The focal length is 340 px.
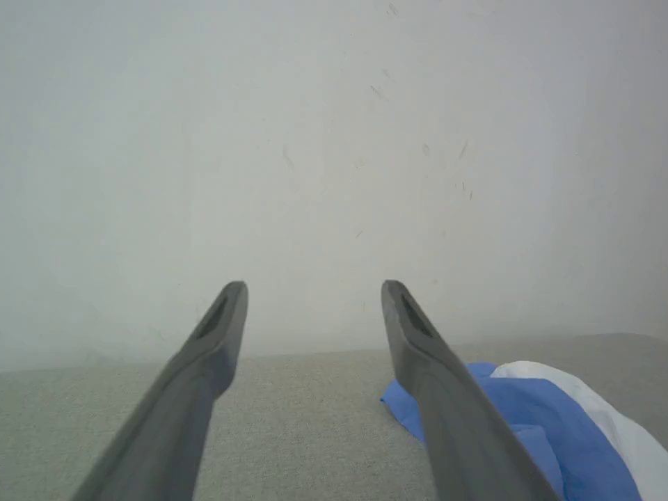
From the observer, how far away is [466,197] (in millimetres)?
552

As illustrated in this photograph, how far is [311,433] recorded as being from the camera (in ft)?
0.97

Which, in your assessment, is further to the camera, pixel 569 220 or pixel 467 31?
pixel 569 220

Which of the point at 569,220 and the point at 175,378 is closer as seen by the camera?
the point at 175,378

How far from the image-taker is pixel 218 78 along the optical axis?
412mm

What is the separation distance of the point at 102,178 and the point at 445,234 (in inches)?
19.55

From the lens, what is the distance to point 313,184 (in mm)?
483

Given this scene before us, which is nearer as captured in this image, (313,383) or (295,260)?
(313,383)

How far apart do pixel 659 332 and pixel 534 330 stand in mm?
393

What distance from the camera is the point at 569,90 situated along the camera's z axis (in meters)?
0.54

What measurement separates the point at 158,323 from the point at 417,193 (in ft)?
1.43

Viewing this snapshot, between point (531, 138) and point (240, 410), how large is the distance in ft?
1.86

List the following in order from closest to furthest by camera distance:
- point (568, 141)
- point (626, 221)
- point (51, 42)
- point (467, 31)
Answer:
point (51, 42)
point (467, 31)
point (568, 141)
point (626, 221)

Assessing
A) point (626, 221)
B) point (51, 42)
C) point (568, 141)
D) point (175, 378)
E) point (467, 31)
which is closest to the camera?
point (175, 378)

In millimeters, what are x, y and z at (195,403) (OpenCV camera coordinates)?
(-28, 31, 68)

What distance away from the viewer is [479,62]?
486mm

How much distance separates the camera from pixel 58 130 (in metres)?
0.39

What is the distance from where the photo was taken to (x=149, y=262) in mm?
462

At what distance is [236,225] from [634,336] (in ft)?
2.23

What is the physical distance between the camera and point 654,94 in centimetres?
57.9

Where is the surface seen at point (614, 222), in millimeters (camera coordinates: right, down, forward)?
(535, -54, 649)

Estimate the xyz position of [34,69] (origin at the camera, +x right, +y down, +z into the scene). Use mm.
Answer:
(-330, -201, 361)

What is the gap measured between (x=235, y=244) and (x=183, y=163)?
125 millimetres
